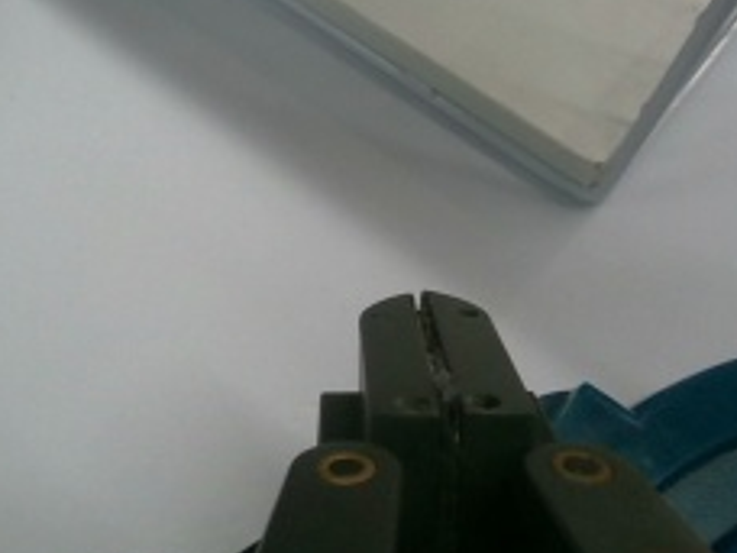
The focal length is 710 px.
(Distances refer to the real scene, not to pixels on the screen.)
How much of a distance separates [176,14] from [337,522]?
19.2 cm

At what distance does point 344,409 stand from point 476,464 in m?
0.021

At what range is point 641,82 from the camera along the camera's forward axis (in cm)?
19.5

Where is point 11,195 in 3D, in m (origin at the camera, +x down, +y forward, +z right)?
(-0.021, 0.185, -0.095)

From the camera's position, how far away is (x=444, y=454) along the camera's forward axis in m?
0.080

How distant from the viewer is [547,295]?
18.1cm

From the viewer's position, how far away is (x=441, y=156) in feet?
0.651

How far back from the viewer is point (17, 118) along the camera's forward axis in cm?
19.6

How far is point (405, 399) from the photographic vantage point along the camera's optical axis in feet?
0.273

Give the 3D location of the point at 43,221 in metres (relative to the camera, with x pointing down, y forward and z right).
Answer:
(-0.014, 0.183, -0.085)

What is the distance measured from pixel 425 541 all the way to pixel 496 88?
0.140m

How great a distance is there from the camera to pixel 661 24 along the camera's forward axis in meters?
0.204

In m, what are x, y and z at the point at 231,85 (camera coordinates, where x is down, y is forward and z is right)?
(-0.055, 0.205, -0.040)

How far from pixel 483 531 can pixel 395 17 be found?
6.20 inches

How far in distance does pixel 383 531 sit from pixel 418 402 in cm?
2.4

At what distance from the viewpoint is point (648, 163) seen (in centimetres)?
20.1

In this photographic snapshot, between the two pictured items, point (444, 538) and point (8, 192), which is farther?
point (8, 192)

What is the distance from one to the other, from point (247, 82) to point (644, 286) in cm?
12.4

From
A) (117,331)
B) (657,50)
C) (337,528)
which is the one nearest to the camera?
(337,528)

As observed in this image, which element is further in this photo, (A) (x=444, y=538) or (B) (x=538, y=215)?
(B) (x=538, y=215)

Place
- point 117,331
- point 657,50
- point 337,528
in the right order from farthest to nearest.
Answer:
1. point 657,50
2. point 117,331
3. point 337,528

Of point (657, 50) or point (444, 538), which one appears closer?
point (444, 538)

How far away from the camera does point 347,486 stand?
0.068 metres
